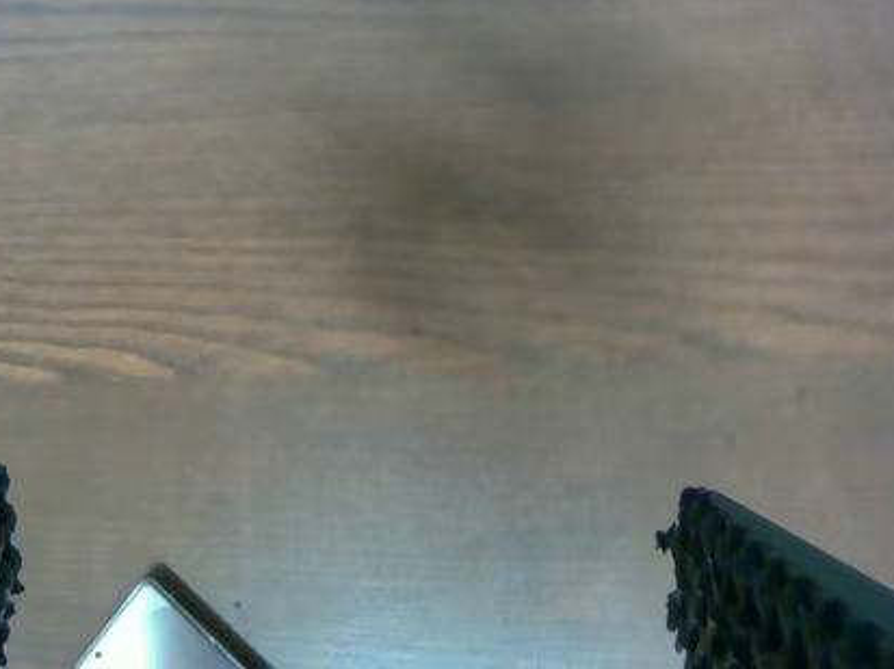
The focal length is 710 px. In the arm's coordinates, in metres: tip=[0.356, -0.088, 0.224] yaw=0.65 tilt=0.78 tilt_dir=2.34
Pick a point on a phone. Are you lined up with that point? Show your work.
Phone: at (165, 633)
Spot straight below the gripper: (414, 516)
Offset right in the picture: about -0.110 m
Offset up in the picture: about -0.051 m
Picture right, in the arm's axes = (cos(yaw), sin(yaw)) = (cos(0.65), sin(0.65)) = (0.796, 0.605)
Picture up, in the arm's axes = (-sin(yaw), cos(yaw)) = (-0.605, 0.796)
Move = offset right * picture right + offset up * picture up = -0.110 * (0.796, 0.605) + (-0.051) * (-0.605, 0.796) = (-0.057, -0.107) m
Target = tip + move = (0.356, -0.088) + (-0.057, -0.107) = (0.299, -0.195) m
Length of the move = sqrt((-0.057)^2 + (-0.107)^2) = 0.121 m
Lined up (within 0.02 m)? 0.121 >= 0.02, so no
